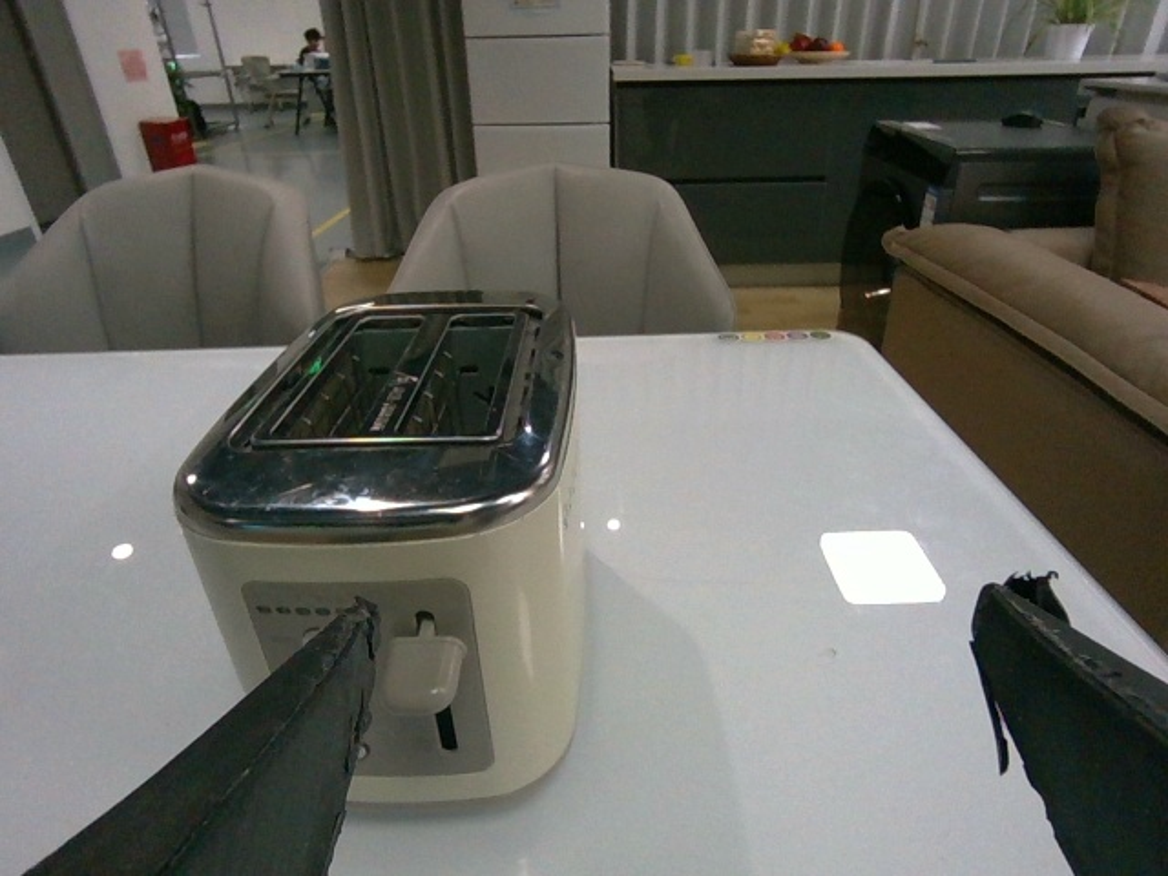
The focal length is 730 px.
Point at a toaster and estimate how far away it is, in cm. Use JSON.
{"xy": [395, 548], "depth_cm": 24.9}
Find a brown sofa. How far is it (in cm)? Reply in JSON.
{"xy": [1039, 347], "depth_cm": 119.1}
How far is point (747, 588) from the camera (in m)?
0.49
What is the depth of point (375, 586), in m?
0.26
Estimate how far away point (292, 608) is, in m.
0.26
